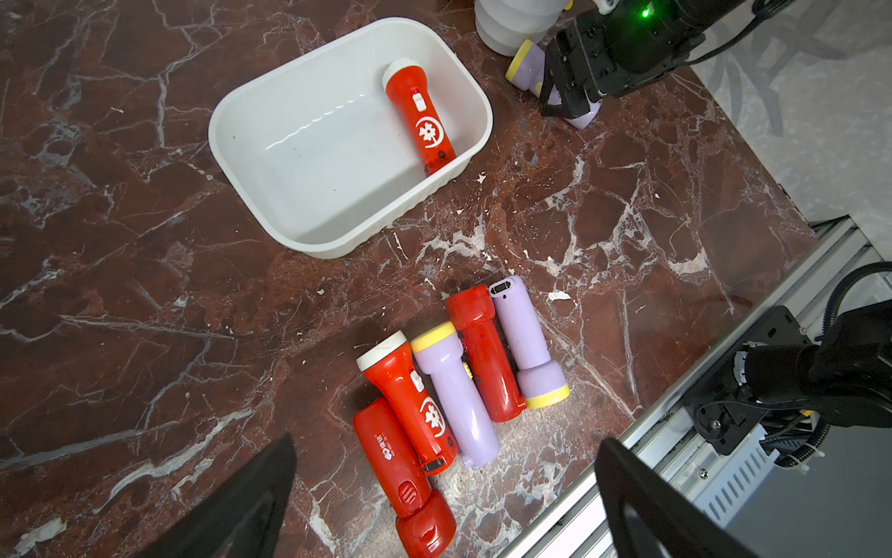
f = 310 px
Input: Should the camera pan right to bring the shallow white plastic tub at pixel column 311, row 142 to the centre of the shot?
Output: No
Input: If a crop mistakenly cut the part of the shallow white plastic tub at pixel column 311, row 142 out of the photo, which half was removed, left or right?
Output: Left
